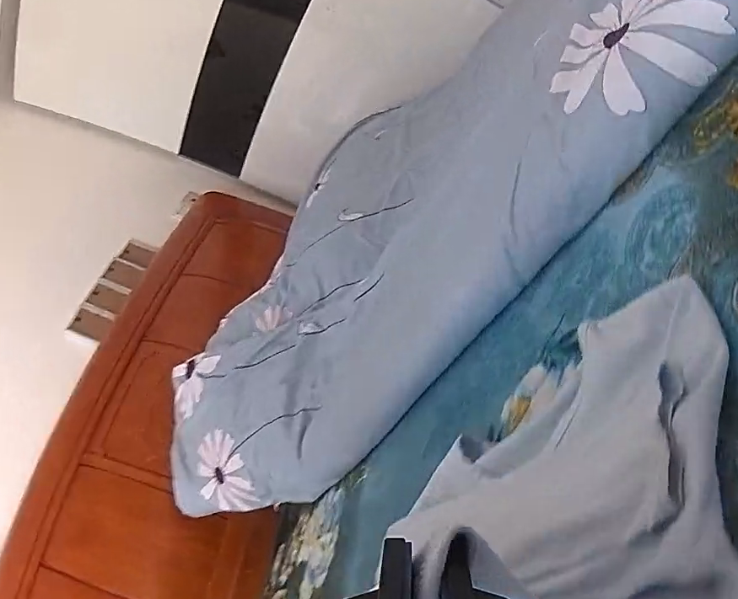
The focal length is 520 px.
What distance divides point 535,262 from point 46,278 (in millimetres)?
1594

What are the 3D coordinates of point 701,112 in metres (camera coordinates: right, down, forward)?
(0.239, -0.157, 0.315)

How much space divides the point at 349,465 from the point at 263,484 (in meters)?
0.219

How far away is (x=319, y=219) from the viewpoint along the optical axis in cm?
122.6

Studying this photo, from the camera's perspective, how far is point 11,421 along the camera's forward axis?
3.840 feet

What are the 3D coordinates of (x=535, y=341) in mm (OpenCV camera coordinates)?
(138, 32, 416)

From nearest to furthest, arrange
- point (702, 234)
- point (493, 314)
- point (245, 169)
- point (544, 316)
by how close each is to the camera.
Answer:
point (702, 234)
point (544, 316)
point (493, 314)
point (245, 169)

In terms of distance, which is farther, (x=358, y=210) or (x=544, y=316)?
(x=358, y=210)

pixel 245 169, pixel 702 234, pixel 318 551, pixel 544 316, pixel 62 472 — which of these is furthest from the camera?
pixel 245 169

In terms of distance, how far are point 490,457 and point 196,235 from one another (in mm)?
1483

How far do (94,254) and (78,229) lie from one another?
0.142 m

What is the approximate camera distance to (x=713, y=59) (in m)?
0.288

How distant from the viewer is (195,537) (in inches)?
40.16

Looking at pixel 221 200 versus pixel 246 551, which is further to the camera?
pixel 221 200

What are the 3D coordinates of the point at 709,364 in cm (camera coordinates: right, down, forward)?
(16.2, 2.3, 20.8)

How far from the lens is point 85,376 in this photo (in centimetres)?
122.3

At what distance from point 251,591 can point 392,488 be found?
2.143 feet

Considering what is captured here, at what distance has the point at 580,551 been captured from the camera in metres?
0.206

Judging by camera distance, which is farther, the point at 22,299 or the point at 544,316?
the point at 22,299

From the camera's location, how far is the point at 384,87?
167.4cm

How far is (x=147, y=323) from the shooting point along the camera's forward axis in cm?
136.7

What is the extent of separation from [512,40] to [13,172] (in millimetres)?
1853

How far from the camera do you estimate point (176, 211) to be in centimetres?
186.8
